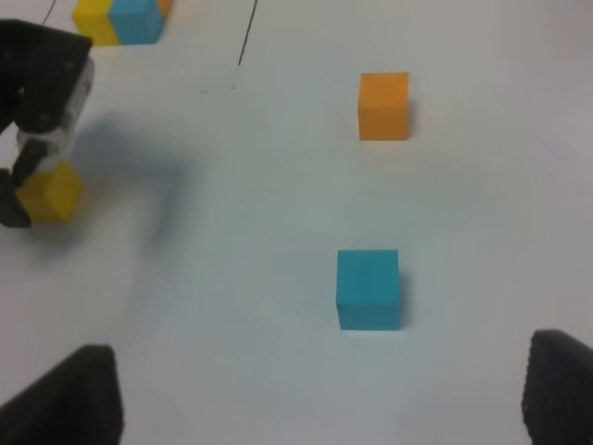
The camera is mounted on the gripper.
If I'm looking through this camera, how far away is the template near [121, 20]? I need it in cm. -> 58.1 cm
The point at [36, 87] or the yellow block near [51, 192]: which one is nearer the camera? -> the point at [36, 87]
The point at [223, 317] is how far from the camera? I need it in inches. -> 15.6 in
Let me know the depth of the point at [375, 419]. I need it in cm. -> 34.5 cm
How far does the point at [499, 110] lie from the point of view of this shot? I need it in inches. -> 19.6 in
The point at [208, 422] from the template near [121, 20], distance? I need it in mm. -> 420 mm
